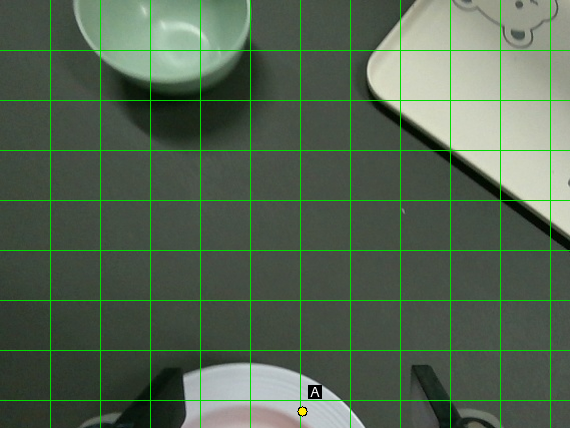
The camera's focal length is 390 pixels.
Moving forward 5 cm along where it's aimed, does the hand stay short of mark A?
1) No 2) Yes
2) Yes
